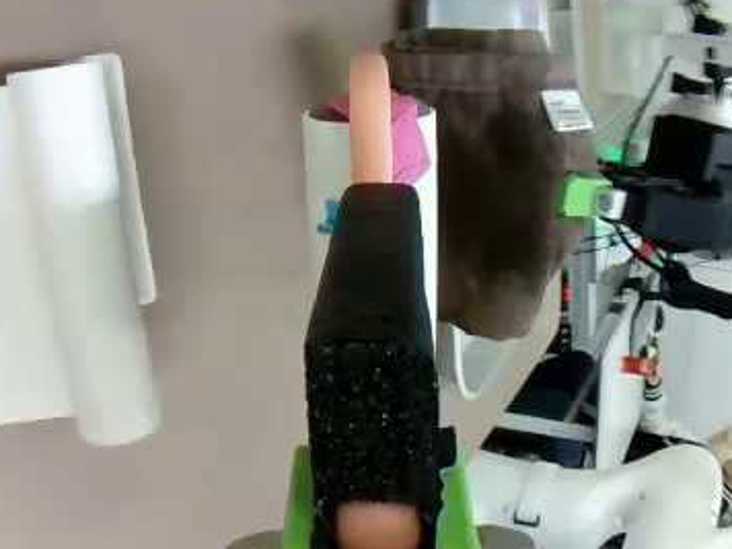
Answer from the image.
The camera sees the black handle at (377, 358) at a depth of 10.5 centimetres.
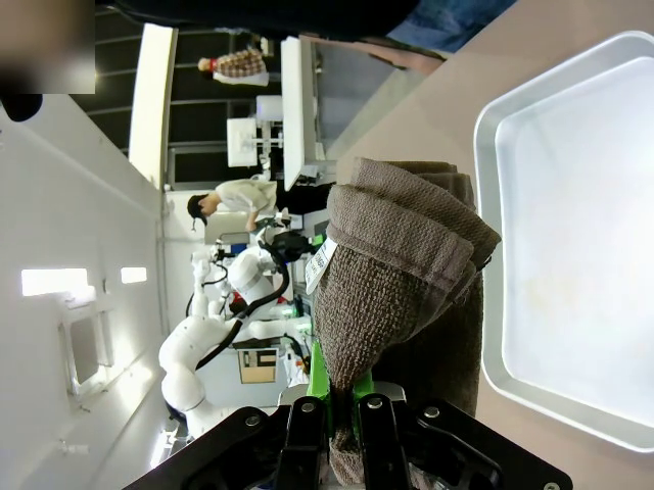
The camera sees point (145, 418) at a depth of 365.3 centimetres.
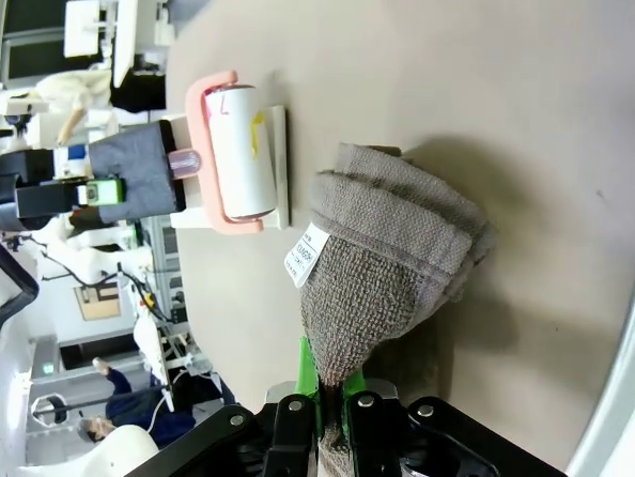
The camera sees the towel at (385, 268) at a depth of 11.8 centimetres.
